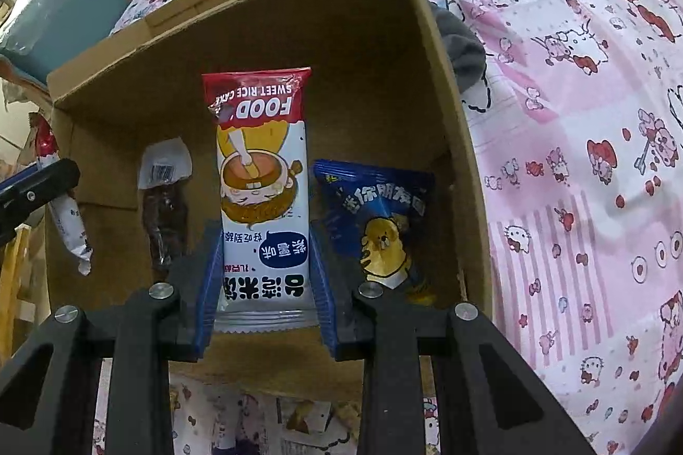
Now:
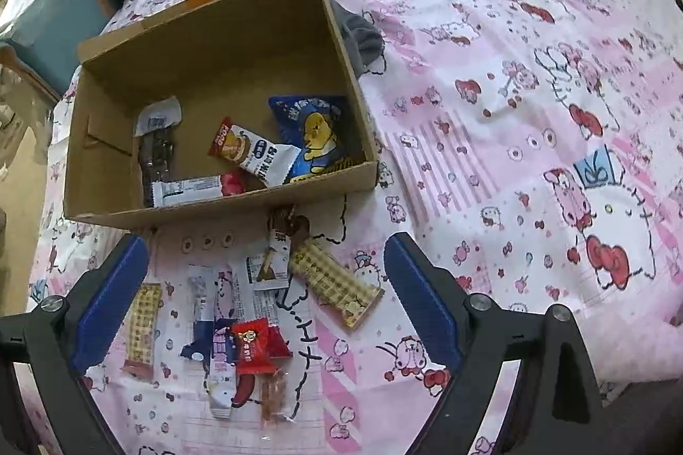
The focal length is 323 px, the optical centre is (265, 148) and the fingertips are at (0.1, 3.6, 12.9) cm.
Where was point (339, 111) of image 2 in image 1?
[423, 208]
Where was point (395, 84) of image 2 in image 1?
[504, 134]
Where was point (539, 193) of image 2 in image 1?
[649, 336]
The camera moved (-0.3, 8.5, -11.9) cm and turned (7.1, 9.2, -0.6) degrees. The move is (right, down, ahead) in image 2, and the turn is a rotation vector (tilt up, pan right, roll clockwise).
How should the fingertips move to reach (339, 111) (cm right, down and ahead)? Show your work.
Same point in image 1: (423, 208)
Lens distortion: large, but it has little effect on this depth
Without the rotation = (423, 208) rotated by (-7.1, -9.2, 0.6) degrees = (366, 247)
Parallax in y = 247 - 111 = 136 px
Pixels from centre = 247 - 148 = 99 px
Depth = (focal length * move down - pixels from centre * move ahead) / parallax = (323 * 8.5 - 99 * (-11.9)) / 136 = (2745.5 - (-1178.1)) / 136 = 3923.6 / 136 = 28.8 cm
Right of the camera ≈ 6.8 cm
Down from the camera ≈ -3.4 cm
From the fingertips = (right, down, depth) - fingertips = (6.8, -3.4, 28.8) - (0.1, 3.6, 12.9) = (6.7, -7.0, 15.9) cm
Between the fingers? no
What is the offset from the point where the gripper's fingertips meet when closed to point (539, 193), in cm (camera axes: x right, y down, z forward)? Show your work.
Same point in image 1: (649, 336)
Lens distortion: too large to triangulate
Estimated depth ≈ 19.0 cm
Right of the camera ≈ 22.5 cm
Down from the camera ≈ 3.7 cm
From the fingertips = (right, down, depth) - fingertips = (22.5, 3.7, 19.0) - (0.1, 3.6, 12.9) = (22.4, 0.1, 6.1) cm
Between the fingers? no
